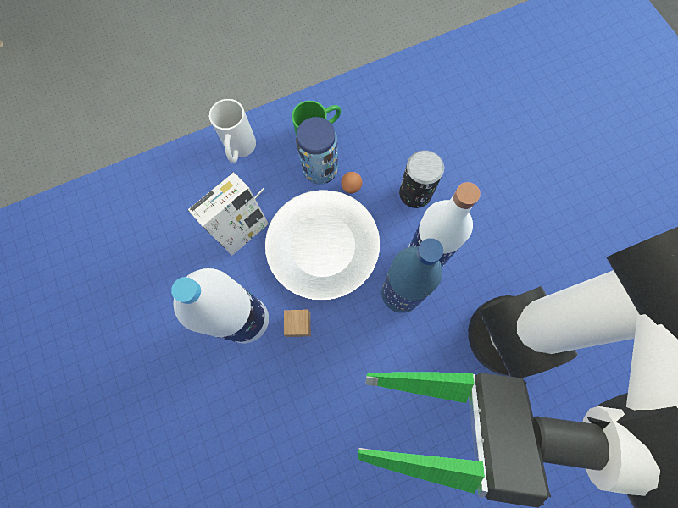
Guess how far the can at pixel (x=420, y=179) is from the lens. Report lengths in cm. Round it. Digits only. 74
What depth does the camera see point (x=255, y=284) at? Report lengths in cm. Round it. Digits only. 82
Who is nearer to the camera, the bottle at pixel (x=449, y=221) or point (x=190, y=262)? bottle at pixel (x=449, y=221)
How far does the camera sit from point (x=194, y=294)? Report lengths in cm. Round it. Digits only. 50
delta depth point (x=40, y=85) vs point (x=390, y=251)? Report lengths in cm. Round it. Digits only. 84
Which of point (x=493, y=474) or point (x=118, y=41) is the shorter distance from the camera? point (x=493, y=474)
